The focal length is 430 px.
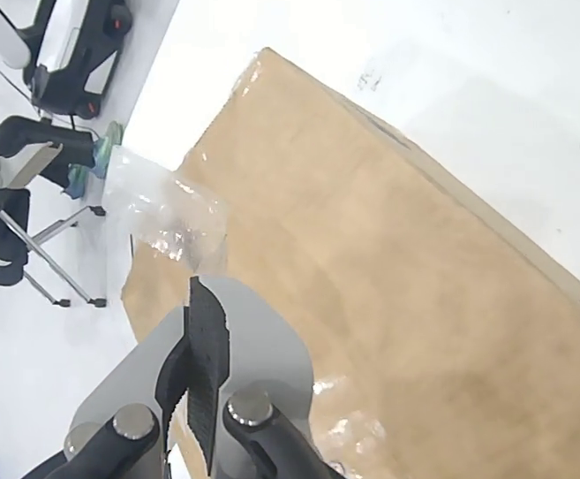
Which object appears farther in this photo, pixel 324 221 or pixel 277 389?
pixel 324 221

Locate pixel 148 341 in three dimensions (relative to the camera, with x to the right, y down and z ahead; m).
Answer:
(-0.037, 0.026, 0.103)

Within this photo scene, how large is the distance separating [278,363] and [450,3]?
387 mm

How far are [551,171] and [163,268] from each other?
27.7cm

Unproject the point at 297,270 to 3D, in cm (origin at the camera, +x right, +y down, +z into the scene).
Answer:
(0.2, 1.8, 23.8)

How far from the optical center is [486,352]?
17.0cm

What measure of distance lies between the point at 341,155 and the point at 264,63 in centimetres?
9.0

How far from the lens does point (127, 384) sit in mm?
88

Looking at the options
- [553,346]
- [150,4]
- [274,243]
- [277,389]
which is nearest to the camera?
[277,389]

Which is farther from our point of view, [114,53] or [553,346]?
[114,53]

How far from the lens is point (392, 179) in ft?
0.685

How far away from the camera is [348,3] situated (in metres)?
0.462

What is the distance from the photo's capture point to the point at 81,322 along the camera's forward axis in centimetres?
209.7

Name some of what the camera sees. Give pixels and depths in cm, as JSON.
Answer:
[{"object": "box", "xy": [445, 407], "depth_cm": 17.5}]

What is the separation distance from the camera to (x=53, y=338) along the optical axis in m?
2.336

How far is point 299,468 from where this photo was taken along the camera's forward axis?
2.79 inches

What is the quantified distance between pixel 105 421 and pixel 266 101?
0.755 ft

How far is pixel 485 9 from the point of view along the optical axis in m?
0.371
